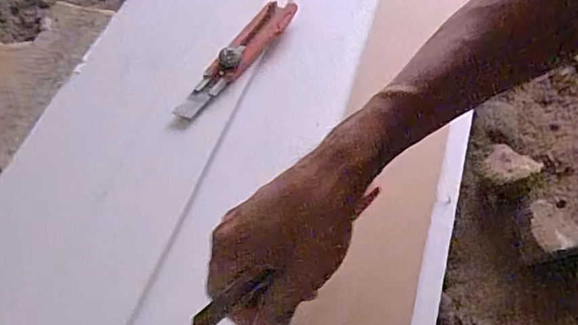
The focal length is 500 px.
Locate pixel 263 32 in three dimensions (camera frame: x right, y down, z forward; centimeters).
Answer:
(-2.5, -13.4, 53.6)

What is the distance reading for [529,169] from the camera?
1.487 ft

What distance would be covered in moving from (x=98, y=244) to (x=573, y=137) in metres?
0.472

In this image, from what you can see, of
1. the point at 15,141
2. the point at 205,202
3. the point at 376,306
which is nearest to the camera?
the point at 376,306

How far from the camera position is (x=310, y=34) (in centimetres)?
56.0

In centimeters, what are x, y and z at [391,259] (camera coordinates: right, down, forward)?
(8.5, 8.0, 40.8)

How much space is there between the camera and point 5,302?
0.405m

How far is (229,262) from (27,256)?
0.730ft

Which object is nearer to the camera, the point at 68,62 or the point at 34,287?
the point at 34,287

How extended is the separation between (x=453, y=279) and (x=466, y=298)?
0.068 ft

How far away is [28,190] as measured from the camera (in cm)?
46.3

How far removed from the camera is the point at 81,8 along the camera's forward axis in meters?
0.616

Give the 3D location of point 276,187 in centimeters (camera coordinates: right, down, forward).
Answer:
(-0.7, 1.5, 30.1)

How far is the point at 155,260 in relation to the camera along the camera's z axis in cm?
42.1

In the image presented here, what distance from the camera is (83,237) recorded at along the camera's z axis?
43.9 cm

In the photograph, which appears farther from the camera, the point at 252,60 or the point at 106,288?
the point at 252,60

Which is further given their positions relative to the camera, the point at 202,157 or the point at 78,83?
the point at 78,83

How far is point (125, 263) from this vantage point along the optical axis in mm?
422

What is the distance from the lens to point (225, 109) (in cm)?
49.3

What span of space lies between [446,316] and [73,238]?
32.7cm

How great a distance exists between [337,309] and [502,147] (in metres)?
0.232

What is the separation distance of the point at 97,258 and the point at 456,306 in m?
0.309

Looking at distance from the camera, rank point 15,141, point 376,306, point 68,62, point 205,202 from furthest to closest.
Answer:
1. point 68,62
2. point 15,141
3. point 205,202
4. point 376,306
